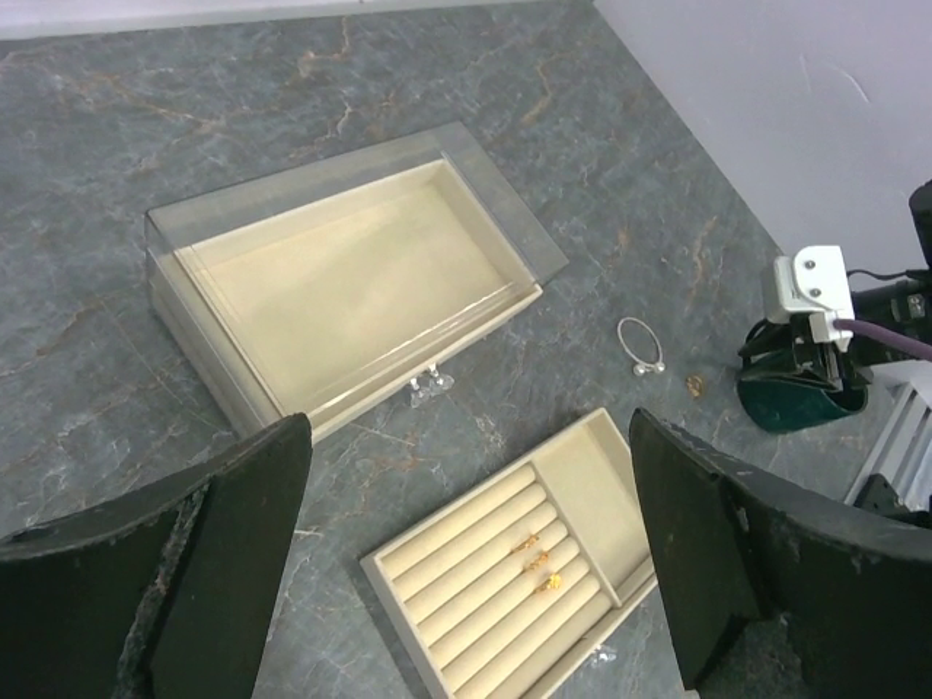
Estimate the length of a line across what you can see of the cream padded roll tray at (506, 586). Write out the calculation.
Physical size ≈ 13.3 cm
Edge pixels: (477, 488), (585, 657)
Size in the image = √((585 - 477)² + (657 - 488)²) = 201 px
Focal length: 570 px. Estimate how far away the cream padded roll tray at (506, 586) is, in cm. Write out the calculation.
Distance = focal length × physical size / size in the image = 570 × 13.3 / 201 = 37.7 cm
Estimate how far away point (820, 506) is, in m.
0.09
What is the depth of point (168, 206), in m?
0.29
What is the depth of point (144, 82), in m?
0.43
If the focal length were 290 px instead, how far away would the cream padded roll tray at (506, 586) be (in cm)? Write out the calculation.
Distance = focal length × physical size / size in the image = 290 × 13.3 / 201 = 19.2 cm
